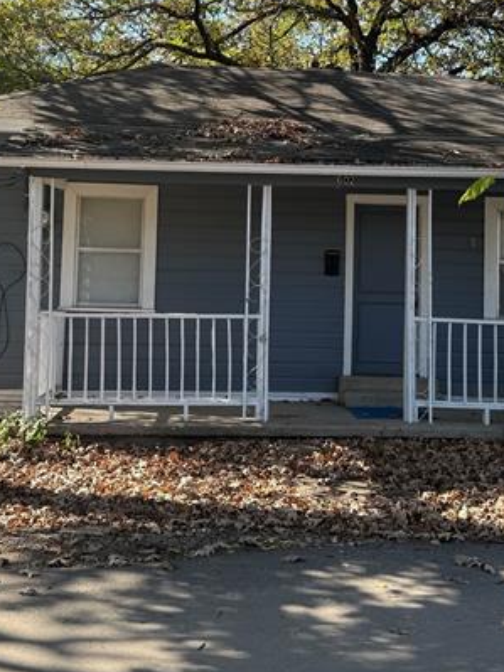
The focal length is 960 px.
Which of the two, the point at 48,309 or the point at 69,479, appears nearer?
the point at 69,479

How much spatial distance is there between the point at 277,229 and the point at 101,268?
207 cm

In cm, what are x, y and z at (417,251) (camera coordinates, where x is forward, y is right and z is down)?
(1095, 191, -98)

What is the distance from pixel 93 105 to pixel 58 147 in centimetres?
207

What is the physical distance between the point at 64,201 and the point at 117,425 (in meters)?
2.79

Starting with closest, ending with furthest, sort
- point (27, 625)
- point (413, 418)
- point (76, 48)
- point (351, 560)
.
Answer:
point (27, 625), point (351, 560), point (413, 418), point (76, 48)

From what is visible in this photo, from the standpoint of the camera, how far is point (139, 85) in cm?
1229

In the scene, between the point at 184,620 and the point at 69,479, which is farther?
the point at 69,479

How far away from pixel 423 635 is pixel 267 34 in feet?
59.5

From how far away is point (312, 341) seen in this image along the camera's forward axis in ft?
36.7

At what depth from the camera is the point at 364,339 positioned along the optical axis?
11223mm

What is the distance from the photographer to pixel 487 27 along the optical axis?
17481 millimetres

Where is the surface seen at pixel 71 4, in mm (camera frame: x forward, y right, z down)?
(18596, -3624, -6638)

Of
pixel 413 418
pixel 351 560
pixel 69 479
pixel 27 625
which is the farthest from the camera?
pixel 413 418

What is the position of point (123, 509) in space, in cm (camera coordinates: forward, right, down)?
(716, -92, 124)

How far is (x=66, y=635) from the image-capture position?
15.7ft

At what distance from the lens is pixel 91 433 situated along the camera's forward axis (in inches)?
373

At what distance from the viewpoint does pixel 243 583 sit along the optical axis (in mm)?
5638

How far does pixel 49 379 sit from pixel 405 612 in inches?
219

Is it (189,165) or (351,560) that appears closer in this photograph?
(351,560)

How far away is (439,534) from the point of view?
262 inches

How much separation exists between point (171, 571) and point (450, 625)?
167 centimetres

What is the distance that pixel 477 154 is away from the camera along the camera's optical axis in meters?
9.47
